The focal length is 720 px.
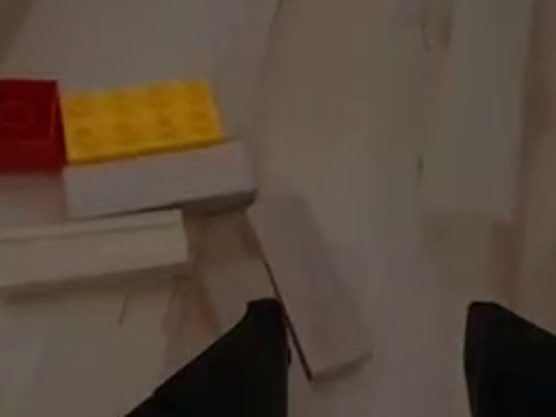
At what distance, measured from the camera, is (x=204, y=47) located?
35.4 centimetres

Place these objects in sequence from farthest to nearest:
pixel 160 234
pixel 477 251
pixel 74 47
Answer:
pixel 74 47 > pixel 477 251 > pixel 160 234

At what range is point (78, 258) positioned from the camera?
27.7 centimetres

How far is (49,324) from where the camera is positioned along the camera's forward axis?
277 mm

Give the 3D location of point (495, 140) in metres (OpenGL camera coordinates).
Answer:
(0.107, 0.033, -0.349)

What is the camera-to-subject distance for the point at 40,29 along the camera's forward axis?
1.138 ft

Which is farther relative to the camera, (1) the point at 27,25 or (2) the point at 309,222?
(1) the point at 27,25

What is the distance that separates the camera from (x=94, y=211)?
0.29 m

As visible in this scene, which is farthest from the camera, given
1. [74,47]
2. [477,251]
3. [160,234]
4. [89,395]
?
[74,47]

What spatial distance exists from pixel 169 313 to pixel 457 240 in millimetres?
130

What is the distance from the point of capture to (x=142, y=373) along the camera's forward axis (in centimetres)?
27.3

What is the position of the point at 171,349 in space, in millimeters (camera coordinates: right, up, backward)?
(-41, -54, -278)

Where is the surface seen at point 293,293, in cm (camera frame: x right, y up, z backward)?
(0.6, -3.3, -28.0)

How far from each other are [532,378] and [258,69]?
28.8 centimetres

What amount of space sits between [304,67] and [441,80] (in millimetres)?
71

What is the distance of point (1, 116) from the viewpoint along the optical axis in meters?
0.29

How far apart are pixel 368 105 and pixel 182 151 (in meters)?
0.10

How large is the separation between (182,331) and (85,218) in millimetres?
58

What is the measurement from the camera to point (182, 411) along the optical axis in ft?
0.23

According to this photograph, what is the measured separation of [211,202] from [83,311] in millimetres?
66

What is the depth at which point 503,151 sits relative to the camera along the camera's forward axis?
13.62 inches

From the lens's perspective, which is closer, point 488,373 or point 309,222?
point 488,373

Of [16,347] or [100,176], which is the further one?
[100,176]
